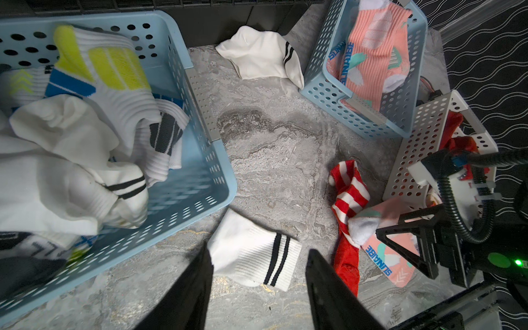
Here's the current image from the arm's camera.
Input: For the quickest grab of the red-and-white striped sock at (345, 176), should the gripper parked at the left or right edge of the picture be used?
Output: right
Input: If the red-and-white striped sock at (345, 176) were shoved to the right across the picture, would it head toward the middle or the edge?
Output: the edge
